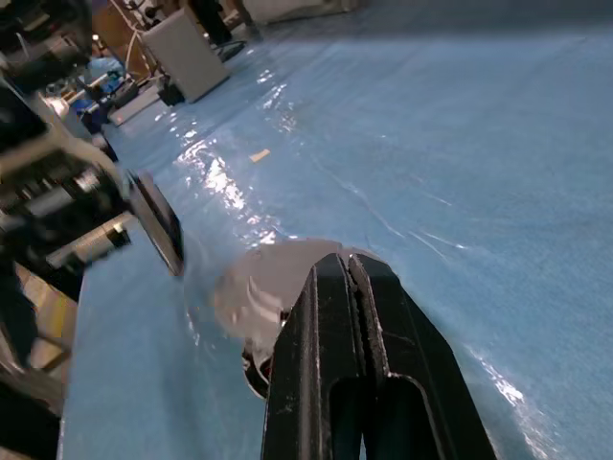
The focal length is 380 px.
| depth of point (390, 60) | 455 millimeters. |
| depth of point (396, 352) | 63 millimeters. |
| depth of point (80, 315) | 385 millimeters. |
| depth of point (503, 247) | 208 millimeters. |
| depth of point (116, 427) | 248 millimeters. |
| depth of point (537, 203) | 218 millimeters. |
